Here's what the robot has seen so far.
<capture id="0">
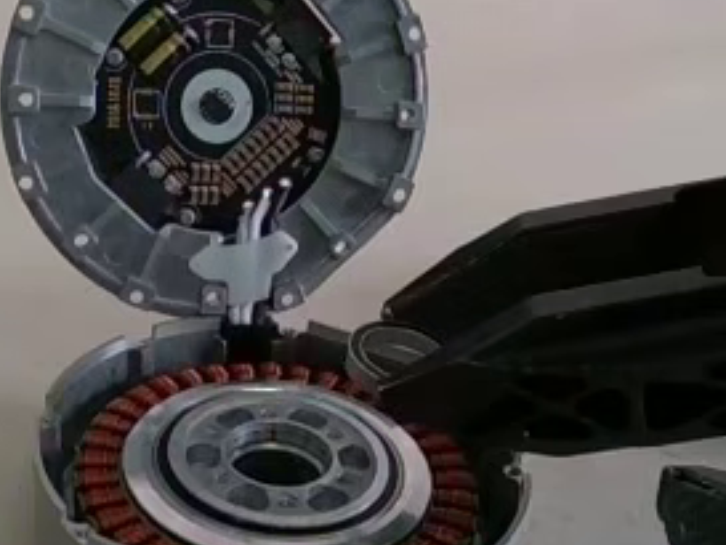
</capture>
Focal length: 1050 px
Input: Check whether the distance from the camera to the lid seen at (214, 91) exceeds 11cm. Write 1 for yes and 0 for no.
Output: 1
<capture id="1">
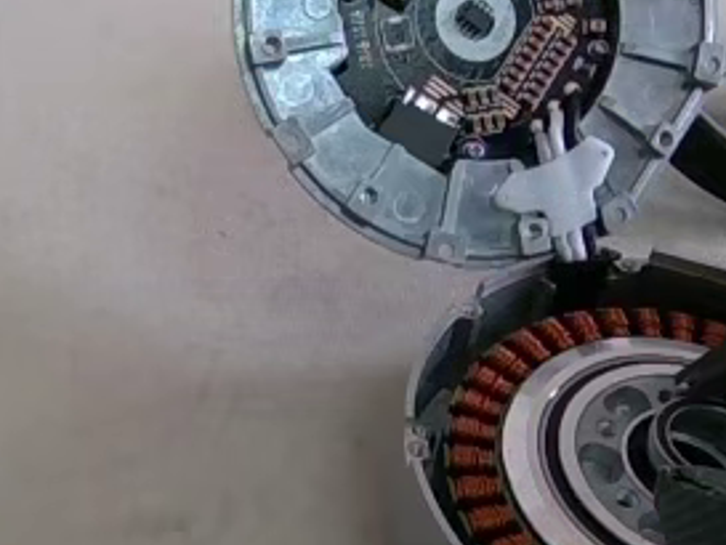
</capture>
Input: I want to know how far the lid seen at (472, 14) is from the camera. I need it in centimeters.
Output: From the lens, the lid seen at (472, 14) is about 18.6cm away.
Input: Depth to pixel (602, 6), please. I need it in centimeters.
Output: The range from the camera to pixel (602, 6) is 18.8cm.
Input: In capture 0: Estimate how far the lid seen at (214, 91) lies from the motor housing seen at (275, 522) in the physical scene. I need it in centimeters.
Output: The lid seen at (214, 91) lies at a distance from the motor housing seen at (275, 522) of about 8.1cm.
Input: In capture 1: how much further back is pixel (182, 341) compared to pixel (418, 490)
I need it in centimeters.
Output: With pixel (418, 490) set to zero depth, pixel (182, 341) sits at 4.2cm.
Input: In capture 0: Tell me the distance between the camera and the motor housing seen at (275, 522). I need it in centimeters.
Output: The motor housing seen at (275, 522) lies at roughly 17.6cm from the camera.
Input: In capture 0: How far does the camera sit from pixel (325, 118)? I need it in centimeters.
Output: Pixel (325, 118) is at a depth of 20.9cm.
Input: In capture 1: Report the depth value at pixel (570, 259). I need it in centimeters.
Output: Along the camera's viewing axis, pixel (570, 259) is 18.8cm out.
